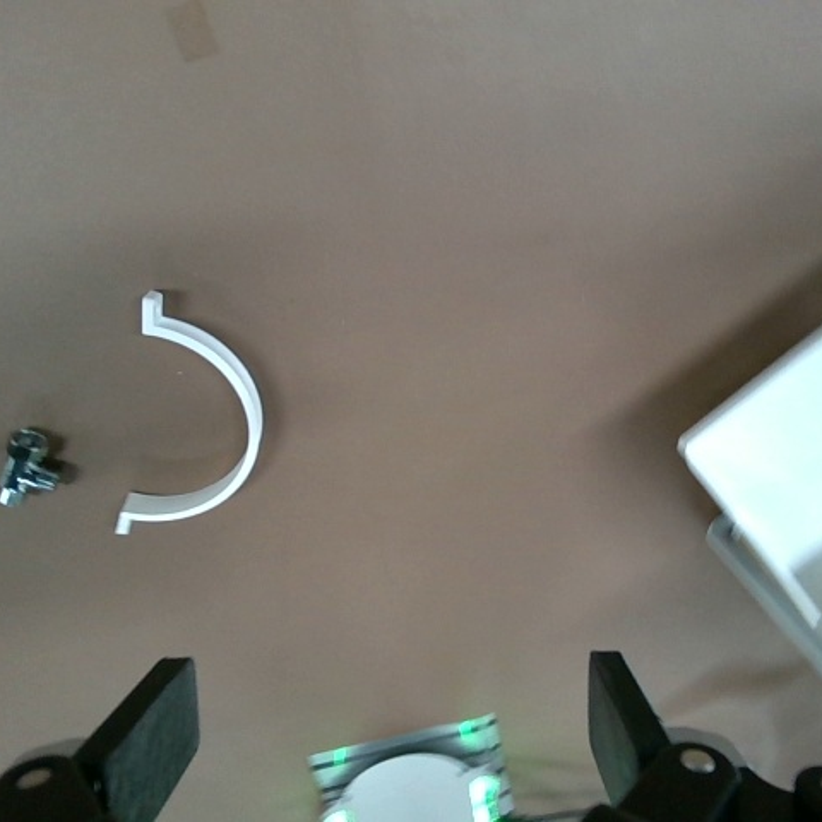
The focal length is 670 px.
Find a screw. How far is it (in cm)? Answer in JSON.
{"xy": [28, 468], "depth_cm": 48.5}
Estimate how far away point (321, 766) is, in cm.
67.9
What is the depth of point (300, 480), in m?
0.539
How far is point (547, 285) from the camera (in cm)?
49.7
